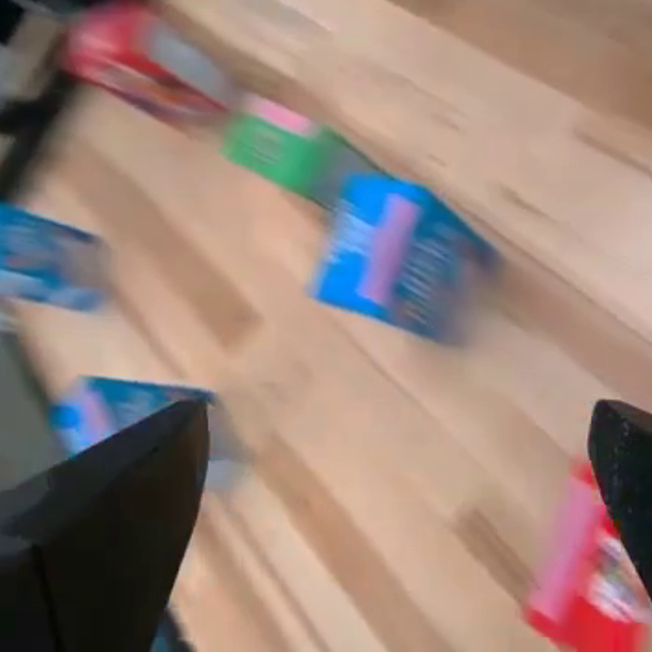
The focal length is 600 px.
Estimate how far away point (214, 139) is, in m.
0.56
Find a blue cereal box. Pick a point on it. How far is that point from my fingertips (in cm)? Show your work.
Where the fingertips would meet: pixel (405, 425), depth ≈ 10.9 cm
Blue cereal box: pixel (28, 256), depth ≈ 55.0 cm
Forward = object depth − fingertip depth = 55.0 − 10.9 = 44.1 cm
Right of the fingertips ≈ -30.7 cm
Down from the fingertips ≈ -8.1 cm
Distance = √(forward² + right² + down²) = √(44.1² + (-30.7)² + (-8.1)²) = 54.3 cm
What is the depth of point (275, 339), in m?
0.49
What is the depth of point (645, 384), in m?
0.34
